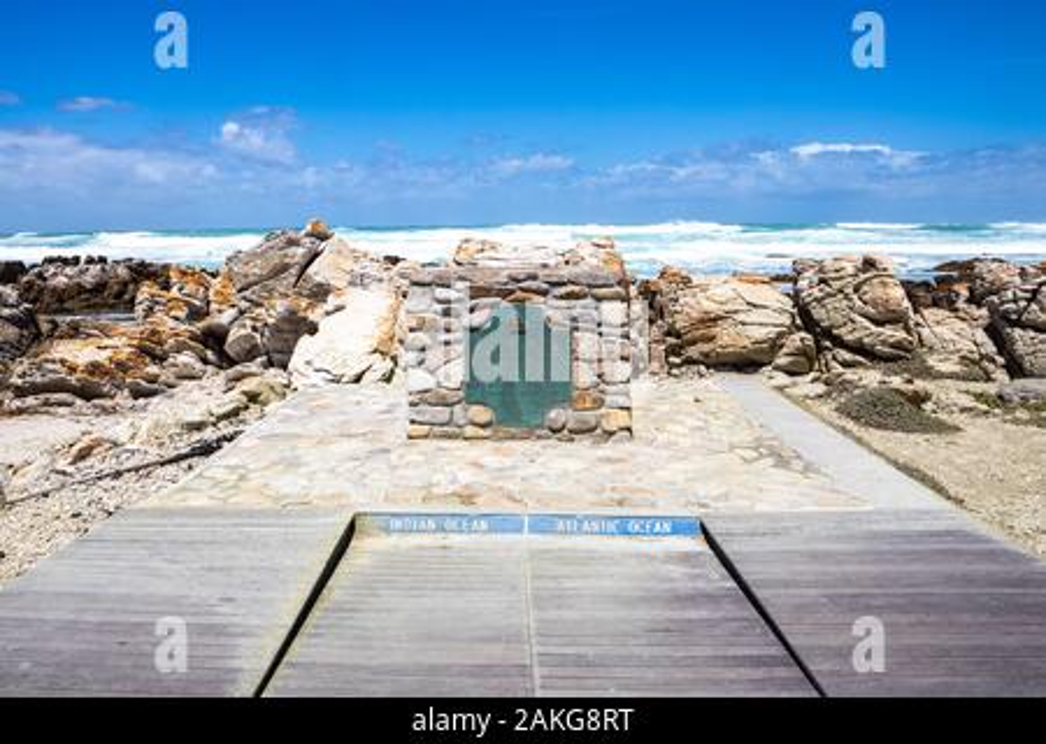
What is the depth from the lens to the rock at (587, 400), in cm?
827.3
